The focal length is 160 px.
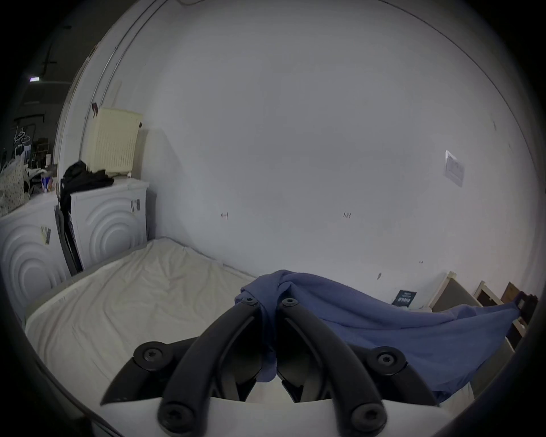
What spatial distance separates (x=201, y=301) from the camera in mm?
578

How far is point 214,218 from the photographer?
3.091 feet

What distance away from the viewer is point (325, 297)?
0.376ft

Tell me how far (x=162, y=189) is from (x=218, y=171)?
1.719 ft

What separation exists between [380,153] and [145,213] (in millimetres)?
1508

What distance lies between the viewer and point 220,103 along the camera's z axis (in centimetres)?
77.8

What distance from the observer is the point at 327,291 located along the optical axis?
0.116m

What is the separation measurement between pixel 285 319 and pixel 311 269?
2.823ft

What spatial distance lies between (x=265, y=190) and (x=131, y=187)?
85.1cm

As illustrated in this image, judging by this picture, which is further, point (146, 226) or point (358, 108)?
point (146, 226)

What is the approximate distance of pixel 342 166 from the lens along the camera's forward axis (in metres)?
0.728

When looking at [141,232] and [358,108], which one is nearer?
[358,108]

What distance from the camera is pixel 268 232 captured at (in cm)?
88.3

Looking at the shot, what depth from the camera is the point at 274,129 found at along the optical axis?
75.7cm

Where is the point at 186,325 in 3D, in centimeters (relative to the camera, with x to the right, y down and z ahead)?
(-30.8, 37.7, 44.2)

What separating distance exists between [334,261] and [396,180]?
557mm

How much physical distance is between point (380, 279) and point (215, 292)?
36.12 inches

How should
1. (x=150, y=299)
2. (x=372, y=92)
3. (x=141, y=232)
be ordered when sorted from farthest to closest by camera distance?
(x=141, y=232)
(x=372, y=92)
(x=150, y=299)

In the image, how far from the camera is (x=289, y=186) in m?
0.807

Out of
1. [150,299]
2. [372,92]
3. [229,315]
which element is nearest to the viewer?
[229,315]

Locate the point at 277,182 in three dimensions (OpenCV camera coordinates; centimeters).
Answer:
(1.9, -19.0, 81.6)

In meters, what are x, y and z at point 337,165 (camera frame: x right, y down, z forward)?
(0.316, -0.267, 0.732)

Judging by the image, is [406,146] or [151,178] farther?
[151,178]
